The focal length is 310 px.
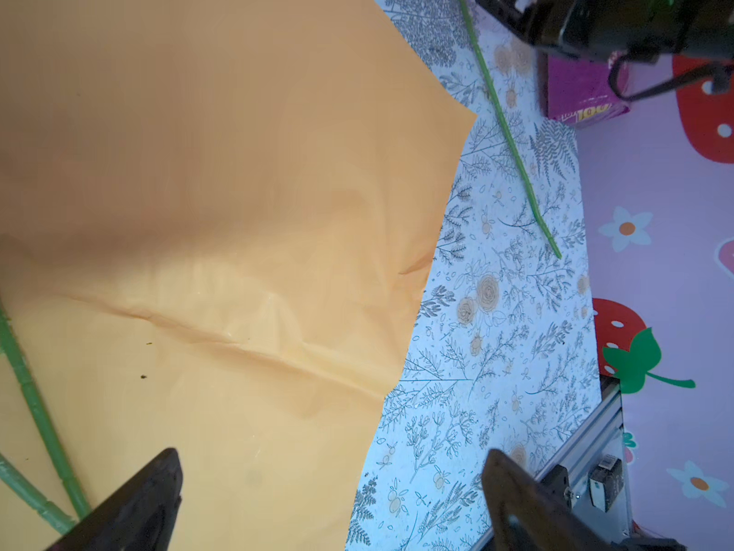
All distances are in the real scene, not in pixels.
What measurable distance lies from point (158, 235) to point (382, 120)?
192 millimetres

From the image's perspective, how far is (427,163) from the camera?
29.3 centimetres

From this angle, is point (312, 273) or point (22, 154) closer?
point (22, 154)

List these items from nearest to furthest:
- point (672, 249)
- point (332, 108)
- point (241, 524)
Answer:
1. point (241, 524)
2. point (332, 108)
3. point (672, 249)

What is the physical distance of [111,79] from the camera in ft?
0.508

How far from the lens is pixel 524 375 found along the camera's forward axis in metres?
0.392

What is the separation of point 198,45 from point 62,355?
0.596 feet

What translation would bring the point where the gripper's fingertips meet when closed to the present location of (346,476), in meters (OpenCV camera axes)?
(-0.006, 0.096, 0.148)

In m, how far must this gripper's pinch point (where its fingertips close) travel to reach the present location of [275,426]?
0.134

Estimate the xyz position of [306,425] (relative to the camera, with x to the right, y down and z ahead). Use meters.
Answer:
(-0.046, 0.104, 0.220)

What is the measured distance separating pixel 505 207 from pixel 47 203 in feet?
1.281

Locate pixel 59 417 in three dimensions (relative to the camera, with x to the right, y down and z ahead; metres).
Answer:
(-0.158, 0.068, 0.138)

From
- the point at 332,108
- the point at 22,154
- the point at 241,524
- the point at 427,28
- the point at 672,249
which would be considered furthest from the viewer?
the point at 672,249

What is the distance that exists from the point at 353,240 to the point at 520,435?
320mm

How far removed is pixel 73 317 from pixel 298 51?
21.2cm

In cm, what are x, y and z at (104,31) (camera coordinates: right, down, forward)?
(-14.0, -12.1, 15.4)

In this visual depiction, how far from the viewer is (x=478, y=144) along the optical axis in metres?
0.339

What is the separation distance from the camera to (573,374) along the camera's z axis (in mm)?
467

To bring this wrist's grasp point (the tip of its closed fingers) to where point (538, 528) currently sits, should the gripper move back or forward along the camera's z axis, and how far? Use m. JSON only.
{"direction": "back", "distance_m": 0.019}

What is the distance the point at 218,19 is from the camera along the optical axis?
18.8 centimetres

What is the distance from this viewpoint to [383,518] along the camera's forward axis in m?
0.263

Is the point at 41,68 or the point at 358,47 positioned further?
the point at 358,47

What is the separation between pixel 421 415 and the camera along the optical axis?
0.949 feet

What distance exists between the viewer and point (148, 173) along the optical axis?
0.164m

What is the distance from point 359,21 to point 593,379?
0.547 metres

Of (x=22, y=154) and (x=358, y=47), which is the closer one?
(x=22, y=154)

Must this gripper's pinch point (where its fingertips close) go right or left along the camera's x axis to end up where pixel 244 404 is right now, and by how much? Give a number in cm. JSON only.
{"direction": "left", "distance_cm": 7.1}
